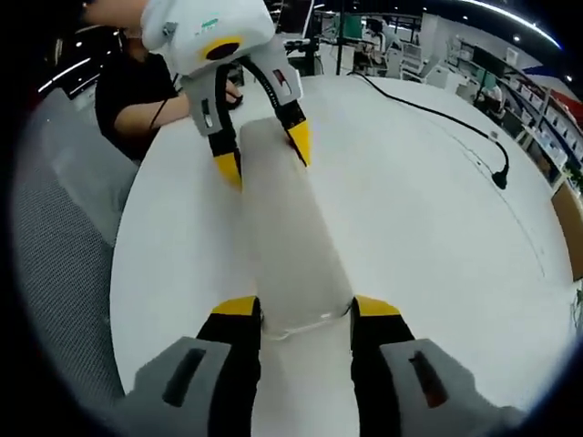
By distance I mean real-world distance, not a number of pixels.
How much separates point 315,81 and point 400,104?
23.9cm

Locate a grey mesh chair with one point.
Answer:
[55, 255]

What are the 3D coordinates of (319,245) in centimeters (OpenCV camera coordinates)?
(1.0, 2.2, 11.7)

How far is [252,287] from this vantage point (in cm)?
13.9

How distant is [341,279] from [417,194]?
0.15 metres

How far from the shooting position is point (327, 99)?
35.3 cm

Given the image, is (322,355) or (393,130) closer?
(322,355)

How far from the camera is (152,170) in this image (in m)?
0.24

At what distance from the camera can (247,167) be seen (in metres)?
0.16

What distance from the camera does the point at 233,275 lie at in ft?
0.48

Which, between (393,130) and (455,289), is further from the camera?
(393,130)

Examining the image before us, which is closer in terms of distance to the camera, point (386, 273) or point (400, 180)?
point (386, 273)

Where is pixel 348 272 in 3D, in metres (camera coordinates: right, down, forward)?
(0.037, 0.050, 0.145)

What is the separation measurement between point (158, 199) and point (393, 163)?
1.016 feet

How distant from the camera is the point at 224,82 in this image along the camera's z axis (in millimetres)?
133

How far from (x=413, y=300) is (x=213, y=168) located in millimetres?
263

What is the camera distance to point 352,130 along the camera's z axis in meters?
0.27

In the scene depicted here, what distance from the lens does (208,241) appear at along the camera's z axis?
164 mm
